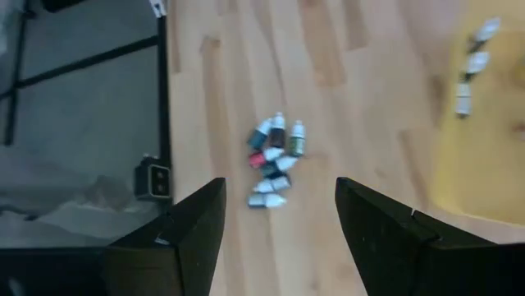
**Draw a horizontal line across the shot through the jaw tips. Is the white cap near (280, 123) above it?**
yep

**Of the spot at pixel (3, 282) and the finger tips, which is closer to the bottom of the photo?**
the spot at pixel (3, 282)

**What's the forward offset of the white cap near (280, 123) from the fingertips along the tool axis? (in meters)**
0.253

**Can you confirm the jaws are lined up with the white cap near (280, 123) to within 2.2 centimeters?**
nope

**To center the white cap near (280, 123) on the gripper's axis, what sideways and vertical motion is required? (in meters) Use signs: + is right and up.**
0.015, -0.043

